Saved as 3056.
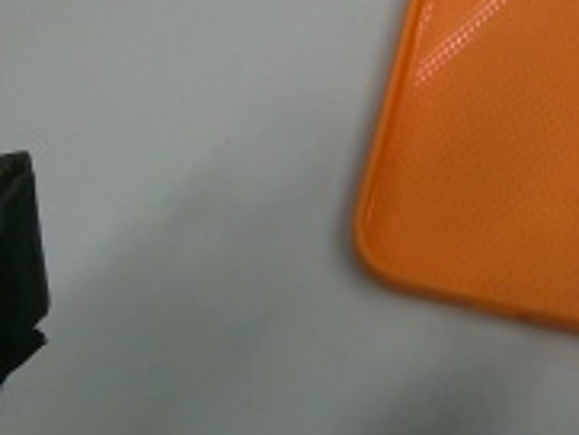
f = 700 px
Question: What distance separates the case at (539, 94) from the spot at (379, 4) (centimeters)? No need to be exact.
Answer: 5 centimetres

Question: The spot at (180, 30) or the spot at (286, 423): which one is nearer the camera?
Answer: The spot at (286, 423)

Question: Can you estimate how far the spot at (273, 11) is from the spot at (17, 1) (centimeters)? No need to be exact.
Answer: 9 centimetres

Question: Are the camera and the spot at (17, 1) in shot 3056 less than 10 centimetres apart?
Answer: No

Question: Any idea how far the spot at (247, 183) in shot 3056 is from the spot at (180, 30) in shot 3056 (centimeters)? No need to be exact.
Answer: 6 centimetres

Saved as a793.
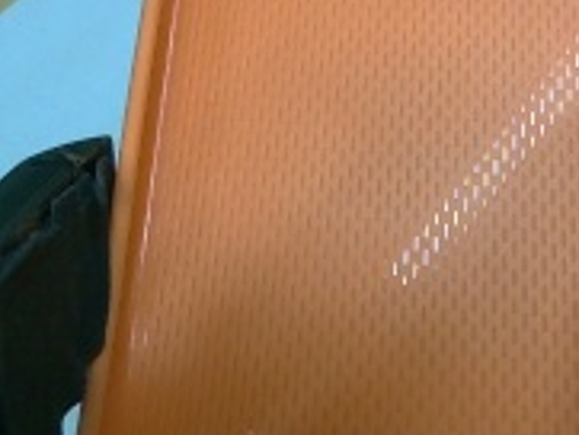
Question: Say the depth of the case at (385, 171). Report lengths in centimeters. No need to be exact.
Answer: 9 centimetres

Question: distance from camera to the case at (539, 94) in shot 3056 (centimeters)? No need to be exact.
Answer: 18 centimetres

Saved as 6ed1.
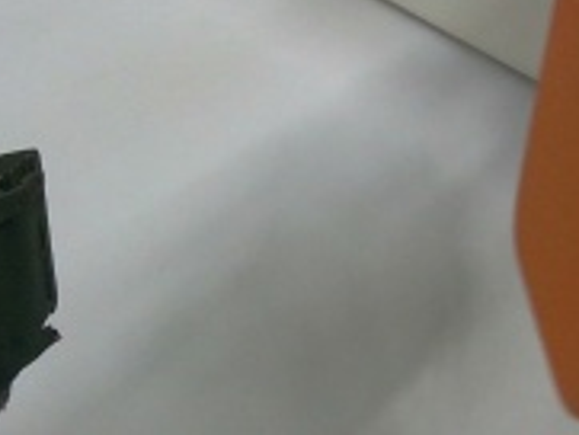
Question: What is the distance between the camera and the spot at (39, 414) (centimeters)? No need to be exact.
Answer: 22 centimetres

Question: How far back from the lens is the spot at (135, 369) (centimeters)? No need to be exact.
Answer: 23 centimetres

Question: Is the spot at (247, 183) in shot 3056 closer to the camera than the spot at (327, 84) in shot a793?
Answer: No

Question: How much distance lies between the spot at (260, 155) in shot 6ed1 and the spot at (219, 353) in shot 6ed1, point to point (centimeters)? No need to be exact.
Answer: 9 centimetres

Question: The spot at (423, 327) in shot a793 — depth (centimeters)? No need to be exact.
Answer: 9 centimetres

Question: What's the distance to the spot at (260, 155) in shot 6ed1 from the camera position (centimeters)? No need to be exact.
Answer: 29 centimetres

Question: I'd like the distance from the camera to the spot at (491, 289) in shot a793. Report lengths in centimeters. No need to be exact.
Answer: 9 centimetres

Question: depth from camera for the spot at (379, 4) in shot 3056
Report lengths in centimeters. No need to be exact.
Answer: 20 centimetres

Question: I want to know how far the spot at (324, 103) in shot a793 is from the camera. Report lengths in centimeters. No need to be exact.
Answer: 10 centimetres

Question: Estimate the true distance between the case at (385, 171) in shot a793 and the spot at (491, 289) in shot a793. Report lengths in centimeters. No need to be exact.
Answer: 2 centimetres

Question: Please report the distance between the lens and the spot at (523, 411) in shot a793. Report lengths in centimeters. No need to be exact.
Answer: 9 centimetres

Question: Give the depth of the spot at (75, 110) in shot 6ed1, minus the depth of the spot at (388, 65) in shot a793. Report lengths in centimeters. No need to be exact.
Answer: 20 centimetres

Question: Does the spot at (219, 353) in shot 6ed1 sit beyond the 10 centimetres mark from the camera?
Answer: Yes

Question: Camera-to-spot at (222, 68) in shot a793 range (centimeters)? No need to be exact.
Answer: 10 centimetres

